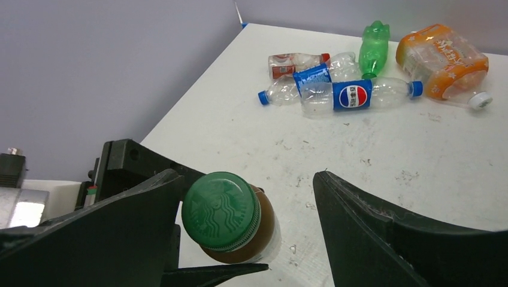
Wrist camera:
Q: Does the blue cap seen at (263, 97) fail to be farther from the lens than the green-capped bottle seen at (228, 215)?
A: No.
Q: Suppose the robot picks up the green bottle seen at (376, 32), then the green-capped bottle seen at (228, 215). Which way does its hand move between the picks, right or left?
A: Left.
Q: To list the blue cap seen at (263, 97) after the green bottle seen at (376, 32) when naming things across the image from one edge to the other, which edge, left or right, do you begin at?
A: Right.
